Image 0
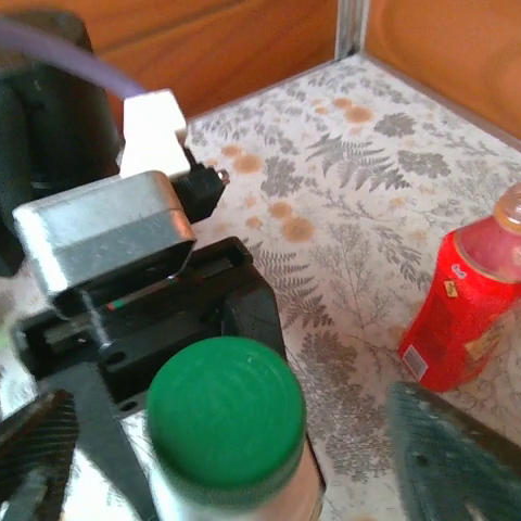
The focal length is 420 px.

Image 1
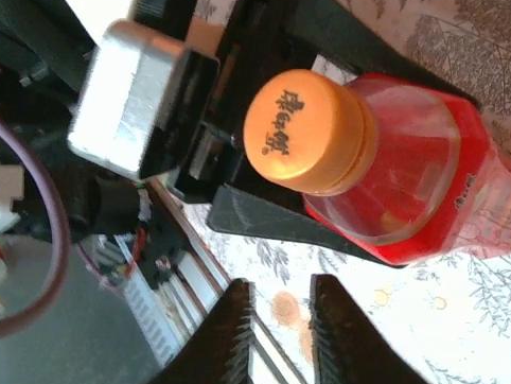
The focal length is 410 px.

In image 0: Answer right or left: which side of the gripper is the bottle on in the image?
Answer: right
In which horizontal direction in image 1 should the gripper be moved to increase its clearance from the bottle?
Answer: left
